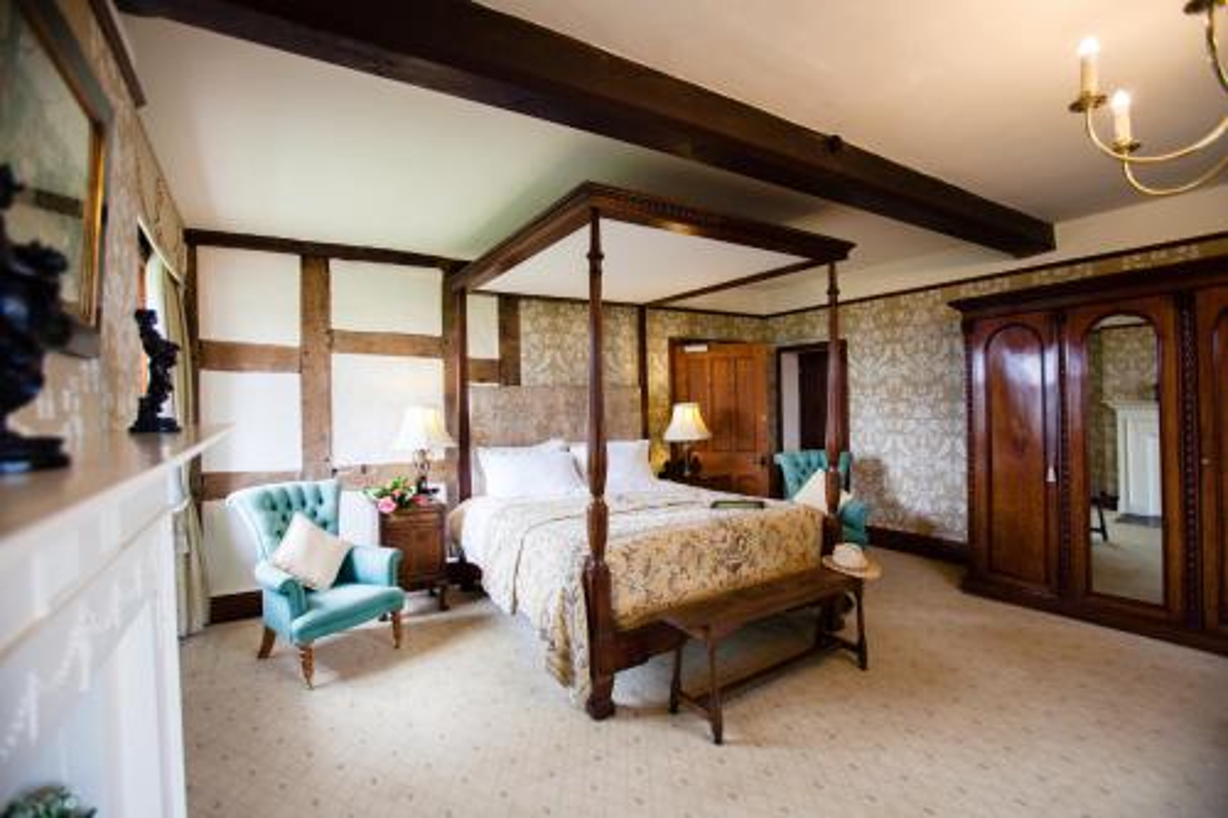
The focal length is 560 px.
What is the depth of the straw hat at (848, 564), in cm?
325.4
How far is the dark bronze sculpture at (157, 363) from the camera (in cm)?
174.8
